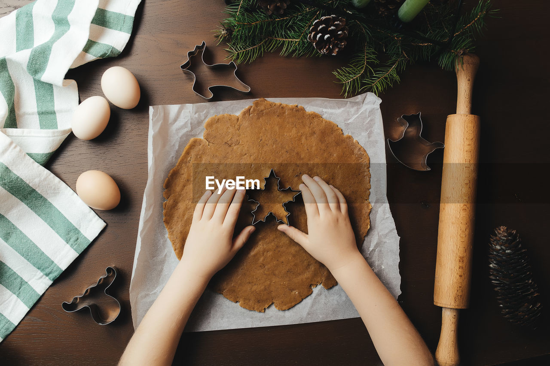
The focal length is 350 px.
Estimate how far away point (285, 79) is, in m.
0.446
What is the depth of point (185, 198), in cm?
43.0
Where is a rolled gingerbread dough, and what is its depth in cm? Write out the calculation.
Pixel: (254, 161)
Edge pixels: (251, 309), (284, 105)
Size in pixels = sqrt((284 - 251)^2 + (309 - 105)^2) = 207 px
Physical size: about 25.7 cm
Distance from the camera = focal length * physical size / size in pixels = 350 * 25.7 / 207 = 43.5 cm
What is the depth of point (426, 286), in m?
0.439
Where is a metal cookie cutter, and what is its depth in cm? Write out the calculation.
Pixel: (211, 74)
Edge pixels: (185, 62), (249, 91)
Size in pixels = sqrt((249 - 185)^2 + (91 - 62)^2) = 70 px
Physical size: about 8.7 cm
Distance from the camera = focal length * physical size / size in pixels = 350 * 8.7 / 70 = 43.5 cm
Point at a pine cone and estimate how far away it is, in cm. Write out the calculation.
Pixel: (513, 278)
Edge pixels: (499, 227), (526, 325)
Size in pixels = sqrt((526 - 499)^2 + (325 - 227)^2) = 102 px
Physical size: about 12.1 cm
Distance from the camera = focal length * physical size / size in pixels = 350 * 12.1 / 102 = 41.5 cm
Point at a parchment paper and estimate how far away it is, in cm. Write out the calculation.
Pixel: (215, 303)
Edge pixels: (139, 238), (385, 192)
Size in pixels = sqrt((385 - 139)^2 + (238 - 192)^2) = 250 px
Physical size: about 30.7 cm
Distance from the camera = focal length * physical size / size in pixels = 350 * 30.7 / 250 = 43.0 cm
